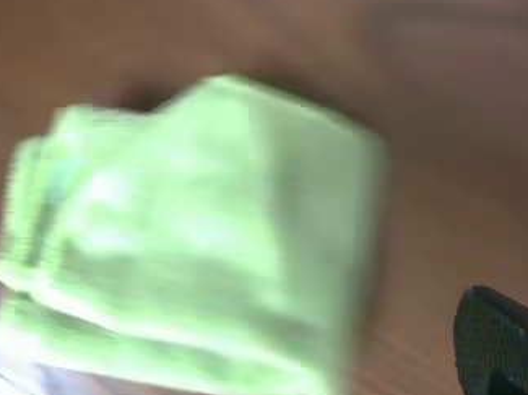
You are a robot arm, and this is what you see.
Along the approach axis, how far is the fabric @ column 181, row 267 ahead of the jaws (centimeters)? Use a full sentence.
Answer:
Only counting the approach direction, the fabric is forward of the fingertip plane by 9.9 centimeters.
How far across, left or right, is the fabric from the jaws (centimeters)? Use a full sentence.
Answer:
The left/right gap between the gripper fingers and the fabric measures 0.5 centimeters to the left.
